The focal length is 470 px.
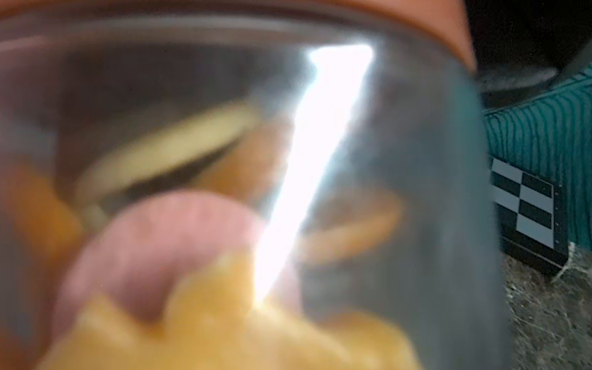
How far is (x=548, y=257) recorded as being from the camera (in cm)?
55.9

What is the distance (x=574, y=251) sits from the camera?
617 millimetres

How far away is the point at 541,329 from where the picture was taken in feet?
1.665

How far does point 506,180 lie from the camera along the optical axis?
0.632 metres

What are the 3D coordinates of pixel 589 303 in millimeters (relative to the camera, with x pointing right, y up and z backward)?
(269, -100, -558)

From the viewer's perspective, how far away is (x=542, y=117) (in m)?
0.648

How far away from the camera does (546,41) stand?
111 millimetres

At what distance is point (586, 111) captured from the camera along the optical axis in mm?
628

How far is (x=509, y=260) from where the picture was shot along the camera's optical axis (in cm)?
56.8

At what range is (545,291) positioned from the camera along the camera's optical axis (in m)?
0.551
